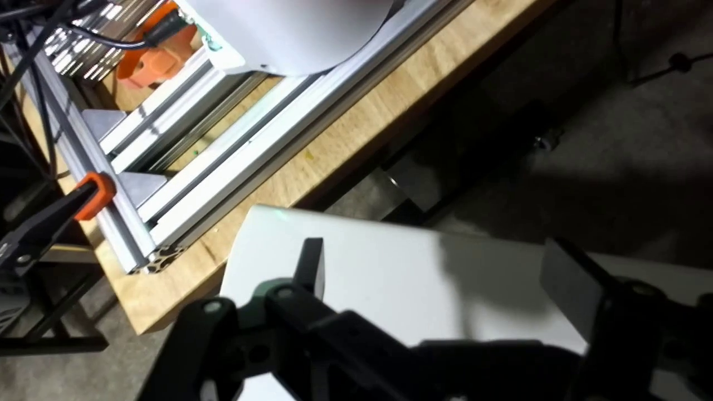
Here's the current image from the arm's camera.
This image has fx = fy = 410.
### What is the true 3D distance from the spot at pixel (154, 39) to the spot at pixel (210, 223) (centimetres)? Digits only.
15.8

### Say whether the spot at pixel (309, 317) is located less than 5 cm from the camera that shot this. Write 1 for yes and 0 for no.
0

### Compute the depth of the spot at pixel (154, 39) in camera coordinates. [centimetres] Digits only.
33.6

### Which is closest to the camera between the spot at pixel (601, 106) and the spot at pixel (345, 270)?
spot at pixel (345, 270)

